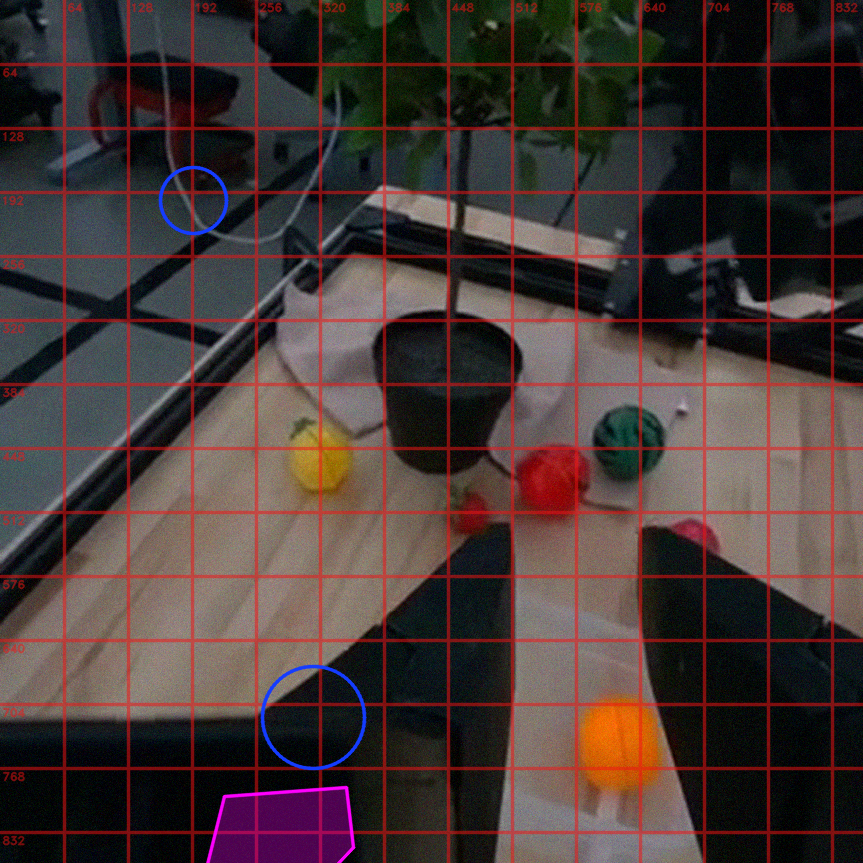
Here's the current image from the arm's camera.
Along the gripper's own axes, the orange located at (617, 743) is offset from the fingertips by 52 mm to the right, 265 mm down and 267 mm forward.
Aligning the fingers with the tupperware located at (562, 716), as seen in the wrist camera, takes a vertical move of 292 mm down.
